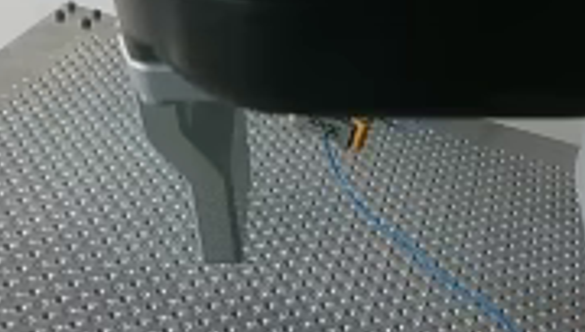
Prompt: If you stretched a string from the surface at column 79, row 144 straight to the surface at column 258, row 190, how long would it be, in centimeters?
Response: 16.7 cm.

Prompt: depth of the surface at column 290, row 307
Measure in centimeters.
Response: 75.3 cm.

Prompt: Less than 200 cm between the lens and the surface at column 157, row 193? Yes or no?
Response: Yes.

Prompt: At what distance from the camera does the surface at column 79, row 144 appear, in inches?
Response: 35.5 in.

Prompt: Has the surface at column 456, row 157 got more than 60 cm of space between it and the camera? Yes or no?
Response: Yes.

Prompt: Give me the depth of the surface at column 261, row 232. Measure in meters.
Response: 0.832 m.

